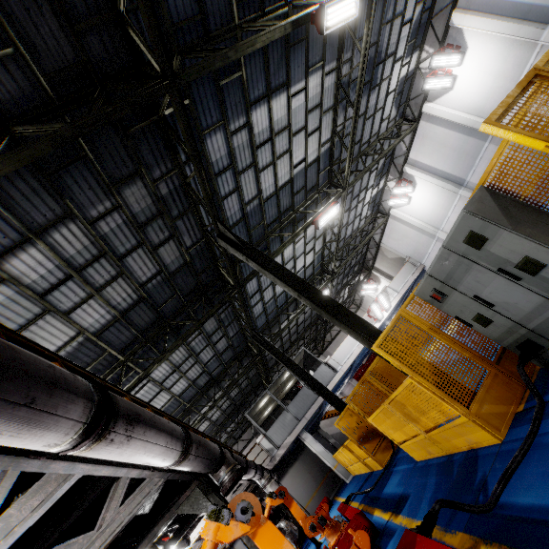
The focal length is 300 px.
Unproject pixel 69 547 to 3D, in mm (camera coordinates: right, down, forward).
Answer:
(-2632, 3508, 3913)

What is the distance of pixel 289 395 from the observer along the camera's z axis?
1246 inches

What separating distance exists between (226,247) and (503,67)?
615 inches

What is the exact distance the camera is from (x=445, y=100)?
16.6 meters

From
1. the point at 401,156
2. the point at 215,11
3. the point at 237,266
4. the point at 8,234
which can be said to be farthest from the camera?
the point at 401,156

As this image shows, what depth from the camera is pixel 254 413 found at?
20936 millimetres

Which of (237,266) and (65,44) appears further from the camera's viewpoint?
(237,266)

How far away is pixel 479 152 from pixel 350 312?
15.5 m

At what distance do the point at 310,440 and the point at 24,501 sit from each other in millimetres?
18575

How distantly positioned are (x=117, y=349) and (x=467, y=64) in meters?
20.1

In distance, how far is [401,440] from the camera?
745 cm

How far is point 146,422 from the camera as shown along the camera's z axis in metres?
2.92

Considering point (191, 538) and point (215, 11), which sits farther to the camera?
point (191, 538)

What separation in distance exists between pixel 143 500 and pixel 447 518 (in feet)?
14.5

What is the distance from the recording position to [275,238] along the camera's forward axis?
14.9 meters

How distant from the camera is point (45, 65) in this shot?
5.62 metres

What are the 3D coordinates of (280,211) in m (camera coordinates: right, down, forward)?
(0.30, -2.84, 13.79)

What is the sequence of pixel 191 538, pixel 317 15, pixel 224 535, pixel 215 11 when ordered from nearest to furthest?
1. pixel 224 535
2. pixel 215 11
3. pixel 317 15
4. pixel 191 538

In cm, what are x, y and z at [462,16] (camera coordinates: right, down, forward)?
(852, -1163, 1382)

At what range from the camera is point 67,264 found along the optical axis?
7680 mm

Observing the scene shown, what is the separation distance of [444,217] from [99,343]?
71.2 feet

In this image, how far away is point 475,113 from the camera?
16.0 meters
